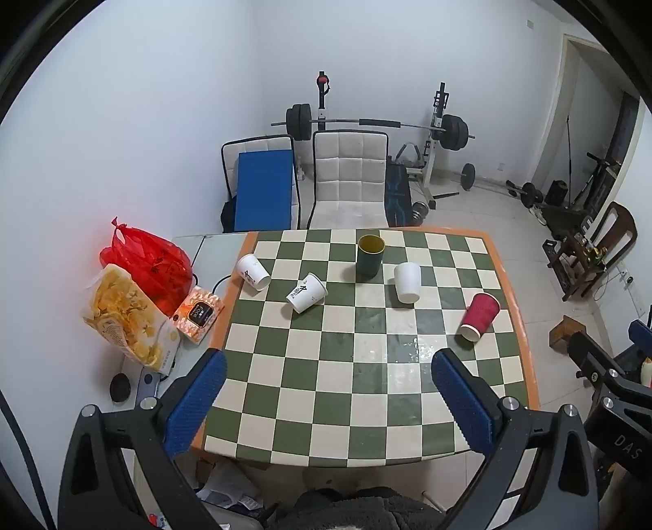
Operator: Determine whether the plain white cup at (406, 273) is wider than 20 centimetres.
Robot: no
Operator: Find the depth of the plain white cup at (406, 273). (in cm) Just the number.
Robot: 61.6
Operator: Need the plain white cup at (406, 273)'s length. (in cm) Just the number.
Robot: 10.7
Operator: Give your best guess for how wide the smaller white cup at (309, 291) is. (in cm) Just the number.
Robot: 6.2
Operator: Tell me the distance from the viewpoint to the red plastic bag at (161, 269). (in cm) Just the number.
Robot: 57.2
